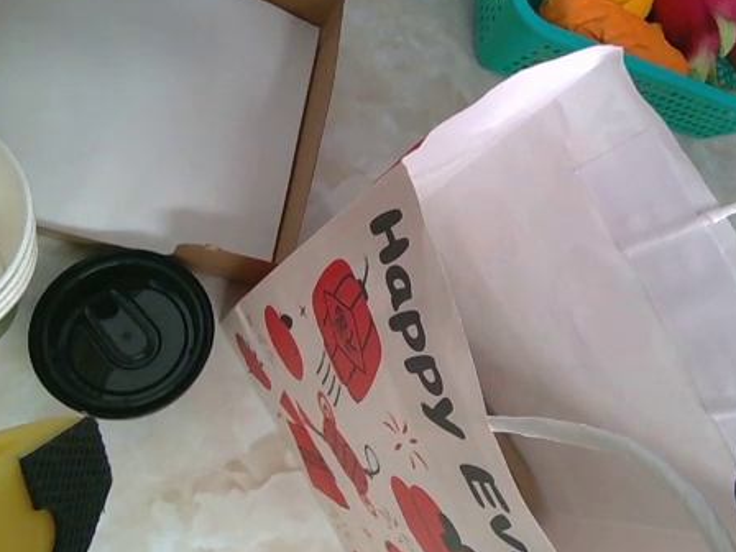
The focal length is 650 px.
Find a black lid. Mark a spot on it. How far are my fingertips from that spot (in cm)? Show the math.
Where the fingertips would meet: at (423, 454), depth: about 9.4 cm
Black lid: at (120, 335), depth: about 35.0 cm
Ahead = object depth - fingertip depth = 35.0 - 9.4 = 25.6 cm
Right of the fingertips: about -16.2 cm
Down from the fingertips: about 2.9 cm
Total distance = sqrt(ahead^2 + right^2 + down^2) = sqrt(25.6^2 + (-16.2)^2 + 2.9^2) = 30.4 cm
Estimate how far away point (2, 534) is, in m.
0.073
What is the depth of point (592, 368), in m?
0.304
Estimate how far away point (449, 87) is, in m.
0.539
